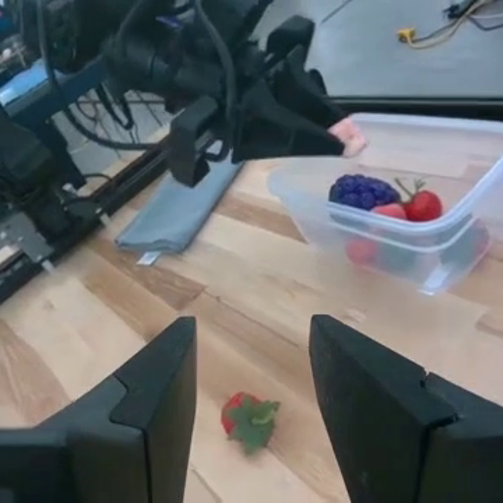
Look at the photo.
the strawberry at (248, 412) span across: 4 centimeters
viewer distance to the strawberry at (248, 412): 31 centimeters
